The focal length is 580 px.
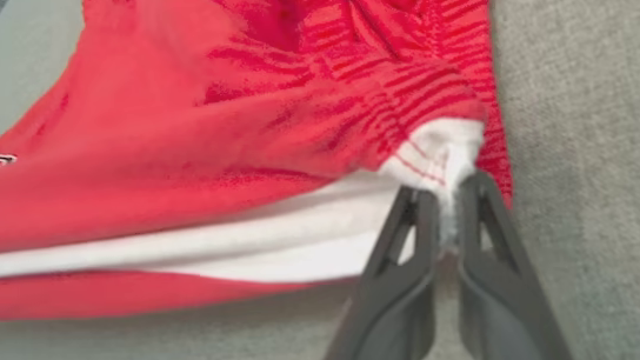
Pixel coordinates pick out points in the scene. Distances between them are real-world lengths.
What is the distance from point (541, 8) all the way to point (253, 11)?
81 millimetres

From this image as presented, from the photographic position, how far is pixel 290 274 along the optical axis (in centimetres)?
14.8

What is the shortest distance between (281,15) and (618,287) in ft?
0.375

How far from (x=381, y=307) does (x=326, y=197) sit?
6.8 cm

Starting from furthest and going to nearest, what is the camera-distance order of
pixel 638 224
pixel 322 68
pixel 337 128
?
pixel 322 68, pixel 337 128, pixel 638 224

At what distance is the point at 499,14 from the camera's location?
0.437 feet

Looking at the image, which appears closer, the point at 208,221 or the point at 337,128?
the point at 337,128

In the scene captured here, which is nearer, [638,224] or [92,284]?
[638,224]

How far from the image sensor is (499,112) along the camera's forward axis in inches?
5.01

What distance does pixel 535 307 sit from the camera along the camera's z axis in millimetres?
71

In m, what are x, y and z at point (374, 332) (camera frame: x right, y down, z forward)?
(0.007, 0.019, 0.073)

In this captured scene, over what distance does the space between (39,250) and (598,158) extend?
0.529 feet

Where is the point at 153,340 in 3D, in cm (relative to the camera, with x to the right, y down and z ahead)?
(-5.3, 5.3, 20.9)

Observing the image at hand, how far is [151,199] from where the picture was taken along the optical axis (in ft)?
0.544

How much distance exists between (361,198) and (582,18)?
6.4cm

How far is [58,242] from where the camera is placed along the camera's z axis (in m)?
0.186

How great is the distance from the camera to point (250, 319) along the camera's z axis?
0.578ft

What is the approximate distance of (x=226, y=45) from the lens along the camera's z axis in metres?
0.162

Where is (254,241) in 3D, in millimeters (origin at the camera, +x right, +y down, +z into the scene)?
(-15, 16, 153)

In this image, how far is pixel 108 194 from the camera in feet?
0.568

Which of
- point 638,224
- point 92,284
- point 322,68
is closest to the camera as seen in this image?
point 638,224

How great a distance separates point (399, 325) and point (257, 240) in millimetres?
82
